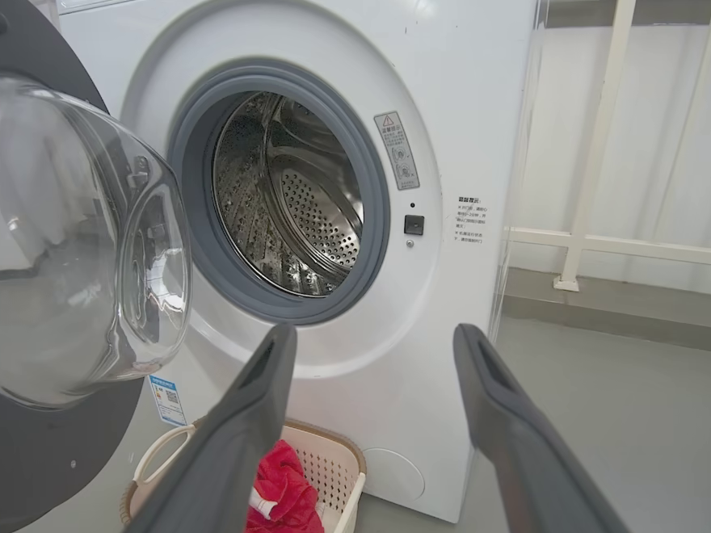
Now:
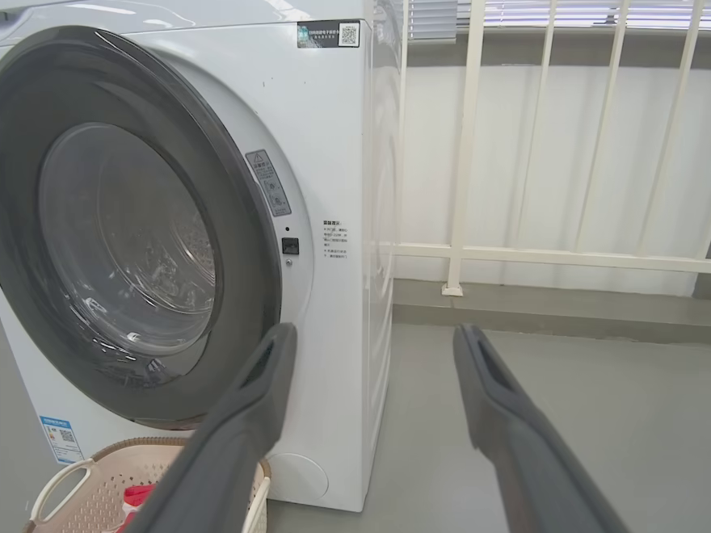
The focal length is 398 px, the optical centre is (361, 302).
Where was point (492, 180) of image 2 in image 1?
[628, 160]
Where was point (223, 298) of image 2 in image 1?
[336, 278]
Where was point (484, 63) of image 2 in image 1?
[635, 22]
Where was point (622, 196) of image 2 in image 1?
out of view
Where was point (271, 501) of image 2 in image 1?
[363, 495]
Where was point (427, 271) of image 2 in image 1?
[539, 261]
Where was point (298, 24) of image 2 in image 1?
out of view
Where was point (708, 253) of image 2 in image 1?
out of view
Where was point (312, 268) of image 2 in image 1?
[437, 252]
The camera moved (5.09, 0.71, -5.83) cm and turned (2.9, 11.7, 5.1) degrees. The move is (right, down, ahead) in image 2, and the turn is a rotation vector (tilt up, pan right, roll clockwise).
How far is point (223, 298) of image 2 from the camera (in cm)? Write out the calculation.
Same point in image 1: (336, 278)
Lens distortion: small
Corrected for the turn = (336, 278) rotated by (-2.9, -11.7, -5.1) degrees = (251, 304)
Parallax in x = 251 - 223 = 28 px
Pixels from centre = 251 - 361 = -110 px
Depth = (focal length · move right - pixels from centre · move ahead) / parallax = (398 · 5.09 - (-110) · (-5.83)) / 28 = (2025.82 - 641.3) / 28 = 1384.52 / 28 = 49.4 cm
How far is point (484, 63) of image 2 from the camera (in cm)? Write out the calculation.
Same point in image 1: (635, 22)
Lens distortion: too large to triangulate
Estimated depth ≈ 126.1 cm
